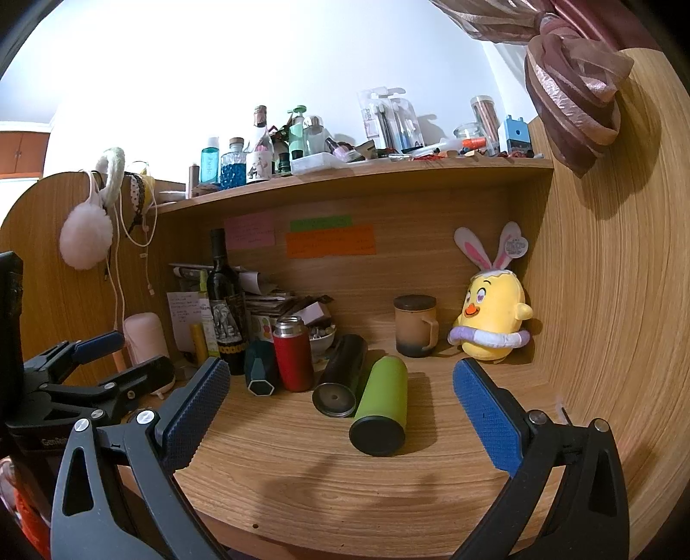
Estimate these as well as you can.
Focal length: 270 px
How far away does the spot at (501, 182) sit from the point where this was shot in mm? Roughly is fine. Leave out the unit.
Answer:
421
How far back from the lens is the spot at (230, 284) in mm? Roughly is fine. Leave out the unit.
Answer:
478
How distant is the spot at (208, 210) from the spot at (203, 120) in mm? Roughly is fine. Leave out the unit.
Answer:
379
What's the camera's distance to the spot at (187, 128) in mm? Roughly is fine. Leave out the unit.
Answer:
634
